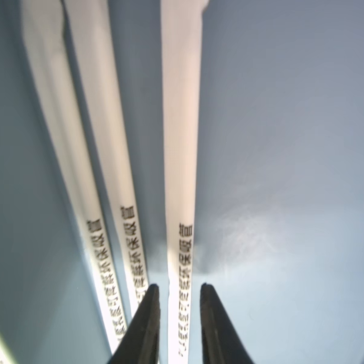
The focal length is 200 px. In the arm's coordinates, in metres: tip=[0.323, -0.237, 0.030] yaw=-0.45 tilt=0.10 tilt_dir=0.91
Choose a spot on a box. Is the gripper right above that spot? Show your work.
Box: pixel (307, 126)
Spot straight below the gripper: (185, 280)
Gap right in the picture ≈ 0.046 m
Gap up in the picture ≈ 0.071 m
Picture right, in the arm's axes = (cos(yaw), sin(yaw)) = (cos(-0.45), sin(-0.45)) = (0.900, -0.435)
Picture up, in the arm's axes = (-sin(yaw), cos(yaw)) = (0.435, 0.900)
Move = gap right × picture right + gap up × picture up = 0.046 × (0.900, -0.435) + 0.071 × (0.435, 0.900) = (0.072, 0.044) m
Goal = tip + move = (0.323, -0.237) + (0.072, 0.044) = (0.395, -0.193) m
Length of the move = √(0.072² + 0.044²) = 0.084 m
Lined up (within 0.02 m)? 0.084 ≥ 0.02, so no
